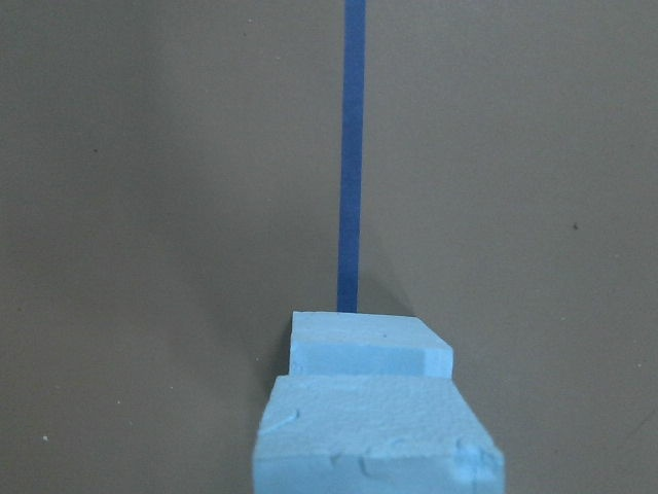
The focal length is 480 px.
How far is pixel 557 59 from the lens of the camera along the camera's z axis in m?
0.23

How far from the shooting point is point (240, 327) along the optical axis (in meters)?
0.23

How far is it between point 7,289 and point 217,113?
0.13m

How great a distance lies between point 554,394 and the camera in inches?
9.39

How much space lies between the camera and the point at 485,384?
0.24m

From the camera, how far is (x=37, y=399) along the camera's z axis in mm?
229

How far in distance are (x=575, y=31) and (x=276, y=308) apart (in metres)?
0.20

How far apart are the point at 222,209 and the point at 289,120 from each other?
0.172 feet

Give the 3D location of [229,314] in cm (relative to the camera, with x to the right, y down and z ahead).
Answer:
(-4.8, 3.2, 23.0)

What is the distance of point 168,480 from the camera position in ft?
0.77

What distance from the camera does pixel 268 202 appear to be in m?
0.23

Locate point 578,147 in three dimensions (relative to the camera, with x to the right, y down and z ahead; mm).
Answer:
(121, -49, 232)

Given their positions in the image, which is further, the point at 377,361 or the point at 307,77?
the point at 307,77

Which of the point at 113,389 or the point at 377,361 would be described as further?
the point at 113,389

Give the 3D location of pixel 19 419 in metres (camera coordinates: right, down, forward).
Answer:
(-0.149, 0.082, 0.228)

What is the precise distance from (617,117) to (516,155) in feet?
0.17

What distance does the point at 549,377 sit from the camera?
238 millimetres

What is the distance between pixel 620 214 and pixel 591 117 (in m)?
0.05

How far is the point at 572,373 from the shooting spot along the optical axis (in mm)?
238

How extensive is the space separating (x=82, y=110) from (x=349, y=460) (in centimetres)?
20.0

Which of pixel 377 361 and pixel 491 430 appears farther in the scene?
pixel 491 430
